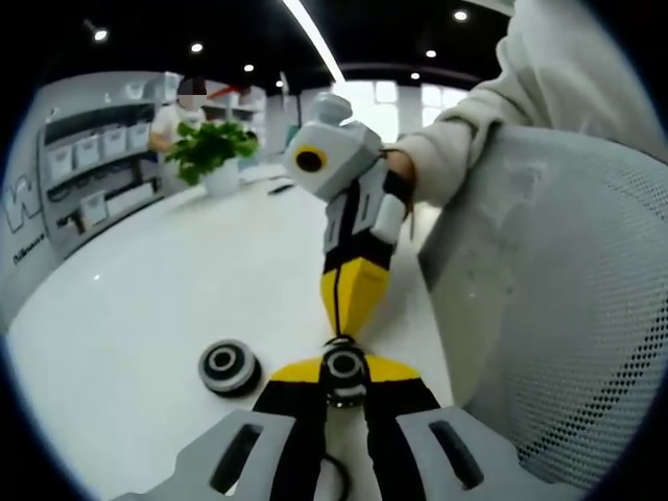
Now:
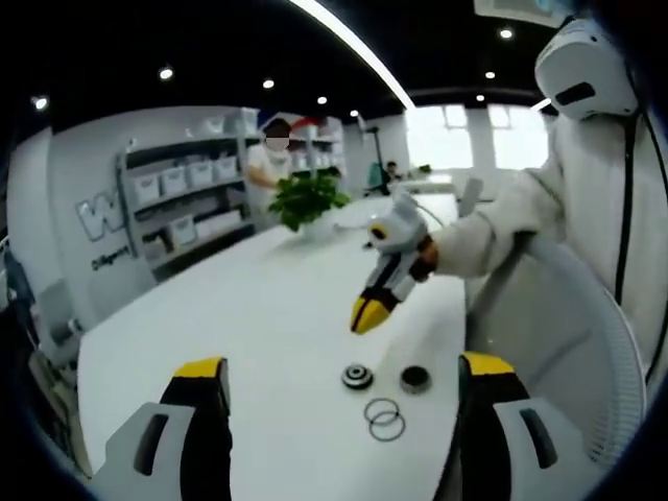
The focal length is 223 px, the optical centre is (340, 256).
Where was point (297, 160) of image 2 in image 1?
hidden
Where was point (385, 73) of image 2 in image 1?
[320, 42]
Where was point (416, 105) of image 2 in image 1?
[347, 79]
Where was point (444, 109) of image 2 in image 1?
[374, 84]
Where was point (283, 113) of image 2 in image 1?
[208, 81]
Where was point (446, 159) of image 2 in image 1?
hidden
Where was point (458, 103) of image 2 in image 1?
[391, 80]
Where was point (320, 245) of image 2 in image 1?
[221, 198]
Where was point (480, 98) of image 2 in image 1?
[415, 76]
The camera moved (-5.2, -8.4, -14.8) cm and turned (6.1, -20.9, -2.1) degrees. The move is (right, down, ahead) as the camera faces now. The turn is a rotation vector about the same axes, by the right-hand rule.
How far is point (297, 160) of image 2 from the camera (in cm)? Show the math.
Same point in image 1: hidden, so can't triangulate
Depth by eye ~ 340.5 cm
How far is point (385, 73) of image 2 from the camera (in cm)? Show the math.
Same point in image 1: (320, 42)
Lens distortion: too large to triangulate
Depth by eye ~ 246.1 cm
